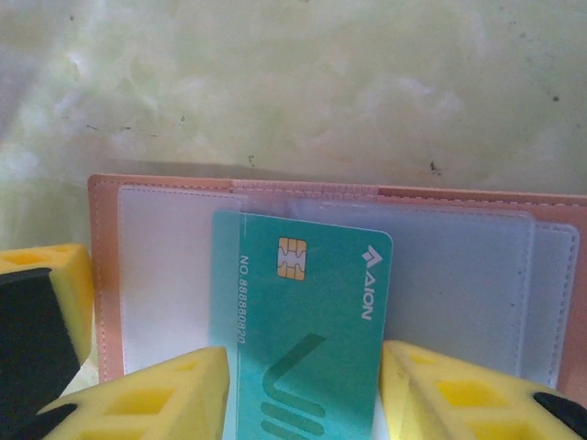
Q: In an unaltered print of this photo, which half, left or right, should you tell a friend to check for the part of the card holder at (459, 266)?
A: right
Q: Suppose two grippers wait at opposite side edges of the image. Which one, left or right, has the longer reach to the card holder at (459, 266)?
A: left
